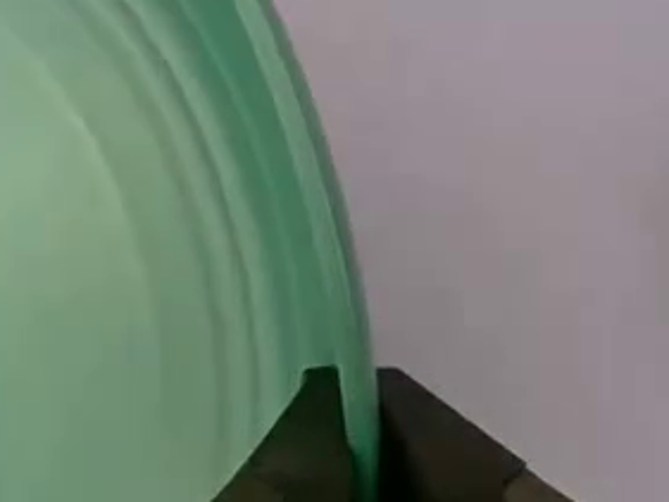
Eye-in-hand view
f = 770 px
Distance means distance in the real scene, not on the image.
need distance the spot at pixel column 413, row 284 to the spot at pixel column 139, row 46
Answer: About 15.2 centimetres.
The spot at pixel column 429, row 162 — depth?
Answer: Around 27.1 centimetres.
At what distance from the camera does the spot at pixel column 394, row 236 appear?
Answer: Roughly 26.6 centimetres from the viewpoint.
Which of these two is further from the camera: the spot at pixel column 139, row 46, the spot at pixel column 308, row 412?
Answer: The spot at pixel column 139, row 46 is farther.
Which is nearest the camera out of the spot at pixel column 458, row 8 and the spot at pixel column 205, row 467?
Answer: The closer one is the spot at pixel column 205, row 467.
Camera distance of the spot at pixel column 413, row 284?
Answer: That's 26.2 centimetres.
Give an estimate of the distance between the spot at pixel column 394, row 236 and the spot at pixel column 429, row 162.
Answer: Around 2.9 centimetres, point to point.
